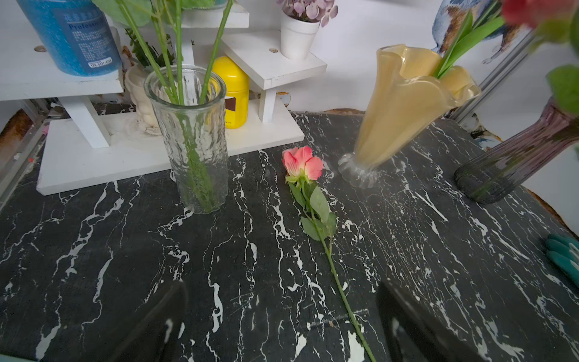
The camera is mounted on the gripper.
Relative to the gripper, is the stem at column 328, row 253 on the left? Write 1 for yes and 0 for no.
0

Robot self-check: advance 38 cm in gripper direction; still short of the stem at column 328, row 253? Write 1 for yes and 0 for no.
0

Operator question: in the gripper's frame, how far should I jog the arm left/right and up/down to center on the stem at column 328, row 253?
right 7.4 cm, then down 16.4 cm

